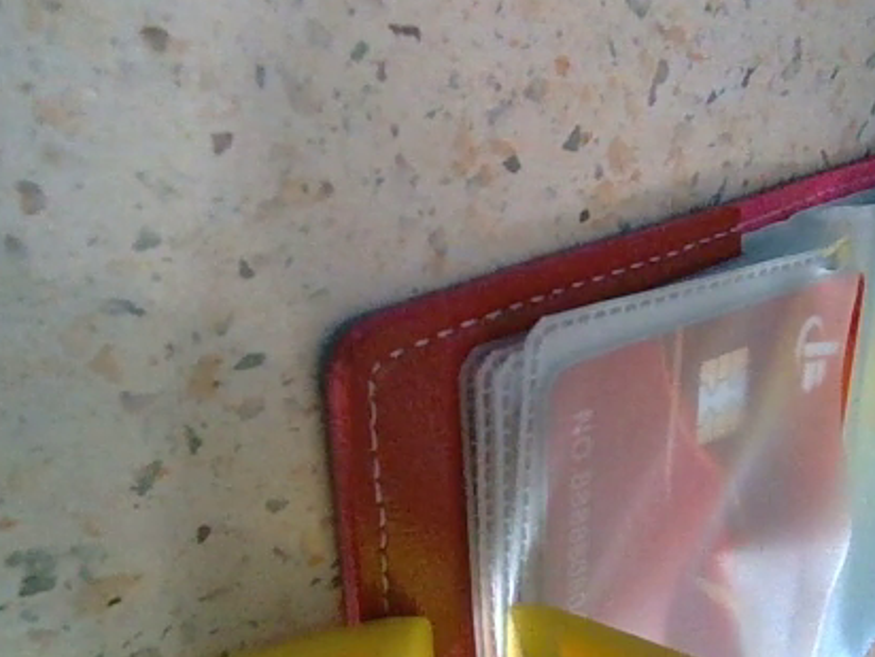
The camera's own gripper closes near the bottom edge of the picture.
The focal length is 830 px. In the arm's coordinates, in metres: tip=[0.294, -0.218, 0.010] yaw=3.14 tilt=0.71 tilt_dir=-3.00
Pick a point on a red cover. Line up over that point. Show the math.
Red cover: pixel (404, 473)
Spot straight below the gripper: (455, 645)
Error right in the image ≈ -0.006 m
Error up in the image ≈ 0.025 m
Image right, in the arm's axes = (cos(yaw), sin(yaw)) = (cos(3.14), sin(3.14)) = (-1.000, 0.002)
Image up, in the arm's axes = (-sin(yaw), cos(yaw)) = (-0.002, -1.000)
Move = error right × image right + error up × image up = -0.006 × (-1.000, 0.002) + 0.025 × (-0.002, -1.000) = (0.006, -0.025) m
New position = tip + move = (0.294, -0.218) + (0.006, -0.025) = (0.300, -0.243) m
Length of the move = √(0.006² + (-0.025)²) = 0.026 m
Lined up before the move (within 0.02 m)? 0.026 ≥ 0.02, so no
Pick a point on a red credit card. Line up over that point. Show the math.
Red credit card: pixel (678, 473)
Spot straight below the gripper: (455, 645)
Error right in the image ≈ 0.029 m
Error up in the image ≈ 0.015 m
Image right, in the arm's axes = (cos(yaw), sin(yaw)) = (cos(3.14), sin(3.14)) = (-1.000, 0.002)
Image up, in the arm's axes = (-sin(yaw), cos(yaw)) = (-0.002, -1.000)
Move = error right × image right + error up × image up = 0.029 × (-1.000, 0.002) + 0.015 × (-0.002, -1.000) = (-0.029, -0.015) m
New position = tip + move = (0.294, -0.218) + (-0.029, -0.015) = (0.265, -0.233) m
Length of the move = √((-0.029)² + (-0.015)²) = 0.033 m
Lined up before the move (within 0.02 m)? 0.033 ≥ 0.02, so no
